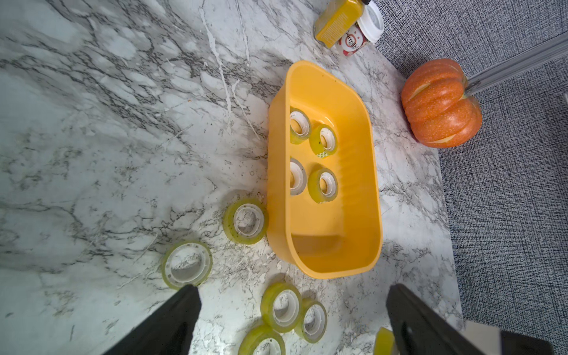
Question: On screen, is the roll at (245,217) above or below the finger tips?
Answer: In the 2D image, the roll at (245,217) is above the finger tips.

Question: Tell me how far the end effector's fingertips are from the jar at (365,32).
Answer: Right now, the jar at (365,32) is 42.1 cm from the gripper tips.

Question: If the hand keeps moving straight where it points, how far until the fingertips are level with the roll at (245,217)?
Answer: The roll at (245,217) lies ahead of the gripper tips, along the gripper axis, by 11.8 cm.

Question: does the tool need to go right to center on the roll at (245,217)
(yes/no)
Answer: No.

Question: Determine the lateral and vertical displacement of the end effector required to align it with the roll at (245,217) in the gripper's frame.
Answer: The sideways and vertical offset from the gripper's axis to the roll at (245,217) is 4.9 cm to the left and 4.6 cm down.

